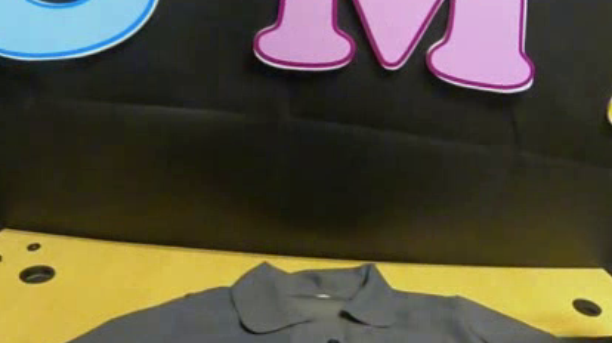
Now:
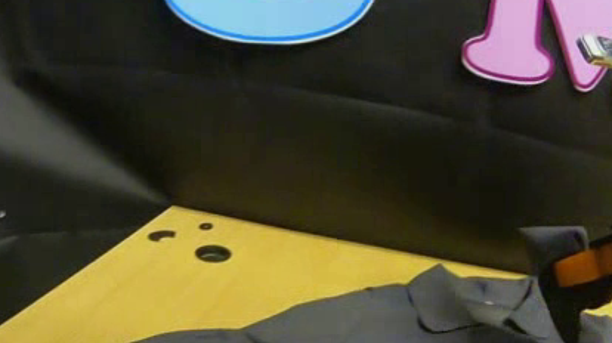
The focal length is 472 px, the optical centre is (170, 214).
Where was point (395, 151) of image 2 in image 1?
[200, 153]
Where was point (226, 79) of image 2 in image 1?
[25, 98]
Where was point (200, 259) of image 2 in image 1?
[23, 281]
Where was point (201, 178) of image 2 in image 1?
[24, 198]
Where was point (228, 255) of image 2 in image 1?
[52, 274]
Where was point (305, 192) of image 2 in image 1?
[120, 203]
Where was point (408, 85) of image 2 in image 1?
[204, 84]
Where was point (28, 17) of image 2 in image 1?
out of view
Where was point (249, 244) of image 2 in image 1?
[74, 261]
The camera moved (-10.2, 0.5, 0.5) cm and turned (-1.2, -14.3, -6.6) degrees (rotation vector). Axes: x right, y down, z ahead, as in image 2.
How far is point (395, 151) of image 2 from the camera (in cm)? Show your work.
In image 1: (200, 153)
Lens distortion: too large to triangulate
Estimated depth ~ 59.0 cm
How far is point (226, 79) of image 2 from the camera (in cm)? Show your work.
In image 1: (25, 98)
Lens distortion: too large to triangulate
Estimated depth ~ 63.4 cm
